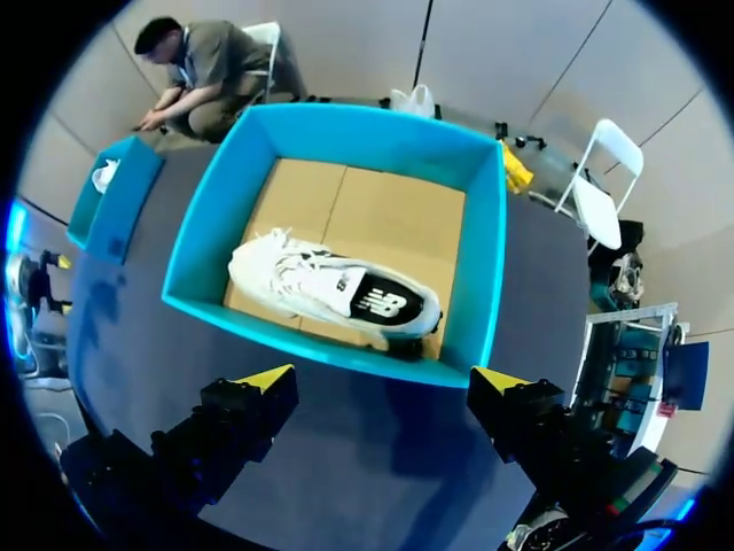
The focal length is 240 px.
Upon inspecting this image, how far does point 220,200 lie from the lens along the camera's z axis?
272mm

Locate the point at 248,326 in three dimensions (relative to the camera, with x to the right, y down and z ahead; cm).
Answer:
(-14.1, 4.6, 22.0)

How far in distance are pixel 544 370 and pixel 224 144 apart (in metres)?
0.626

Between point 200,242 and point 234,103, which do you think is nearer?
point 200,242

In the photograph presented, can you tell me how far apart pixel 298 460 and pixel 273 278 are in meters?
0.299

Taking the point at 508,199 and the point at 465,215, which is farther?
the point at 508,199

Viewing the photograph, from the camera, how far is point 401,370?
0.689 feet

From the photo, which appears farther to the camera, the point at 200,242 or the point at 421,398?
the point at 421,398

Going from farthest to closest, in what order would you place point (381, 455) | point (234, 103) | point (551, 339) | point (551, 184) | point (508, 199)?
point (551, 184) > point (234, 103) > point (508, 199) > point (551, 339) > point (381, 455)

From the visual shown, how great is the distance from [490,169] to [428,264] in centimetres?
16.9

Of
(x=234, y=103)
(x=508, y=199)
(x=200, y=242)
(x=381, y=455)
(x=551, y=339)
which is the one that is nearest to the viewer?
(x=200, y=242)

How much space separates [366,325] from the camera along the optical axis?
0.246 metres

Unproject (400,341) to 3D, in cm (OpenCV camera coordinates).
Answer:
(2.5, 8.5, 33.9)

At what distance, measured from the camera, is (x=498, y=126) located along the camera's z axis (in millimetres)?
1318

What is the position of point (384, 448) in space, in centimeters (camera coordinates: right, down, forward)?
(0.2, 25.7, 31.2)

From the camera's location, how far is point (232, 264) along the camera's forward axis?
0.939 feet

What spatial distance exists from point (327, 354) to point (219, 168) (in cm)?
28.1

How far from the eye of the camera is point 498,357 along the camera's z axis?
0.346 m

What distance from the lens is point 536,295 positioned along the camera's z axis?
1.208ft

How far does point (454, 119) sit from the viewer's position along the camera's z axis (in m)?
1.359

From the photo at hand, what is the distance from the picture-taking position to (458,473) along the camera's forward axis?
305 millimetres

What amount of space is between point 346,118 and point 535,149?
1830 mm

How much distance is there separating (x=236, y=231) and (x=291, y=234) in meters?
0.097
